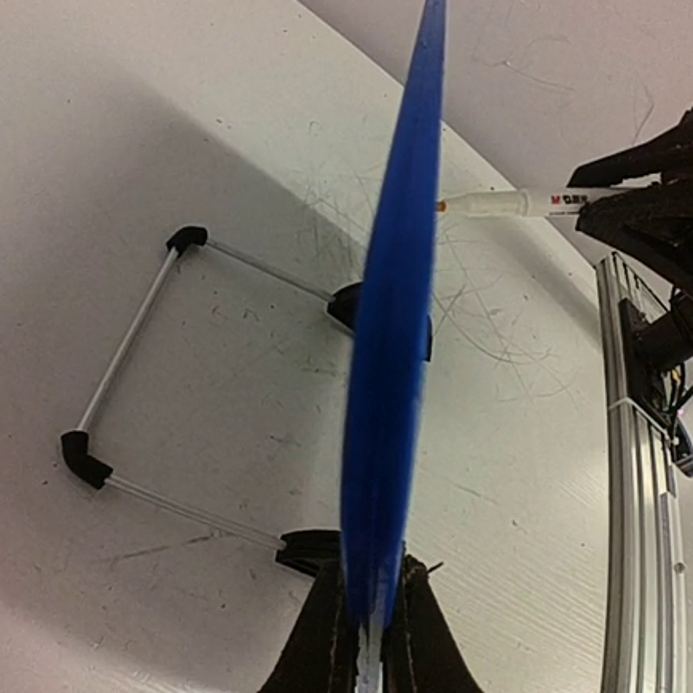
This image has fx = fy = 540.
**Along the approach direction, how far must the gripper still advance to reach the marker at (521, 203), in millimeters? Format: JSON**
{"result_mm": 117}

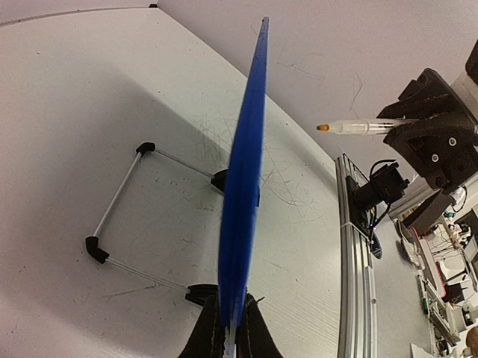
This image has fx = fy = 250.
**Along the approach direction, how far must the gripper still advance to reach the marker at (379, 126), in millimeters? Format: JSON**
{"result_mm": 74}

